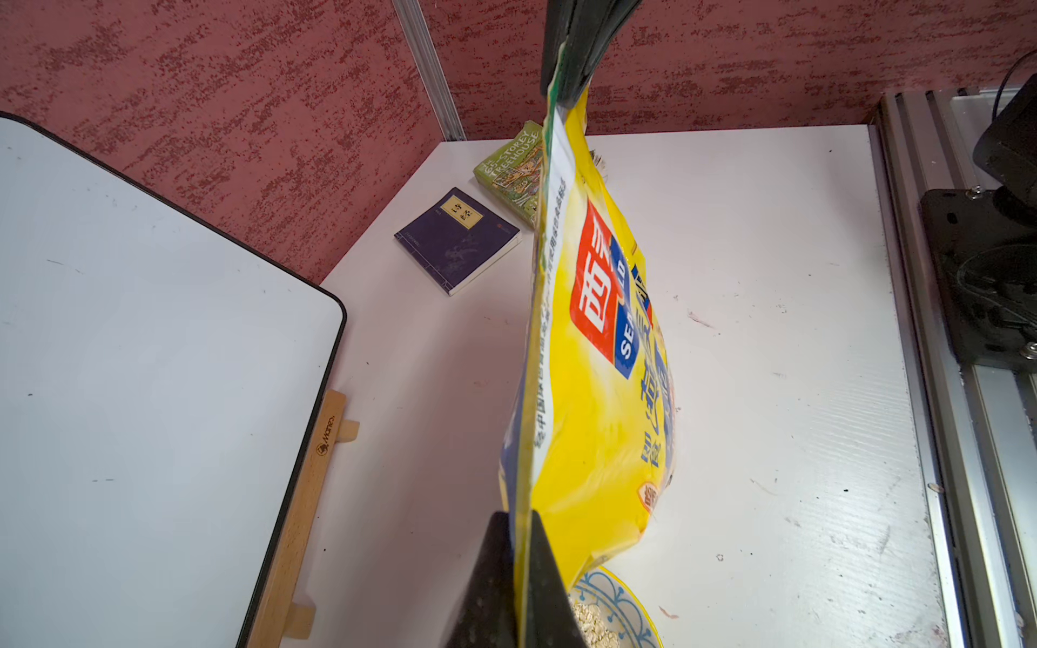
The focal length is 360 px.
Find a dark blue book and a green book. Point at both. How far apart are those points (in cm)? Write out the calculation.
Dark blue book: at (459, 237), depth ≈ 54.6 cm
Green book: at (509, 171), depth ≈ 58.4 cm
Offset in the image plane ≈ 13.0 cm
Depth offset = 58.4 - 54.6 = 3.8 cm
Distance = sqrt(offset in the image plane^2 + depth offset^2) = sqrt(13.0^2 + 3.8^2) = 13.5 cm
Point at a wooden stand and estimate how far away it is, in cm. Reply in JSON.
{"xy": [282, 617], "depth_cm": 26.4}
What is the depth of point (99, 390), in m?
0.26
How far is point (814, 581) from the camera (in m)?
0.24
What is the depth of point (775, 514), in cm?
26.6
